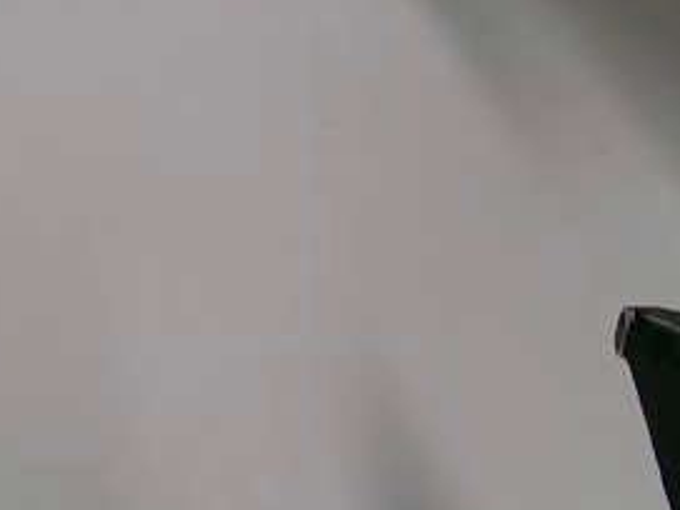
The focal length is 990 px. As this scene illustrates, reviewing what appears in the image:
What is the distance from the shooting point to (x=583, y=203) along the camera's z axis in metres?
0.225

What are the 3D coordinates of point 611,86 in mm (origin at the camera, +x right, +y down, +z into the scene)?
(71, -44, 268)

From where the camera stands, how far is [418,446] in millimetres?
162

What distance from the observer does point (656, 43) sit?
0.954 ft

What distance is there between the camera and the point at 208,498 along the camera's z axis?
149 mm

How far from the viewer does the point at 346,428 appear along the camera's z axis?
16.4 cm

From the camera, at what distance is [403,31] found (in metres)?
0.284

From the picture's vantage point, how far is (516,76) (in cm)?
26.8

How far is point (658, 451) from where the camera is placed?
9.9 centimetres

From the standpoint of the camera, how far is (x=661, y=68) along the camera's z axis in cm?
27.8
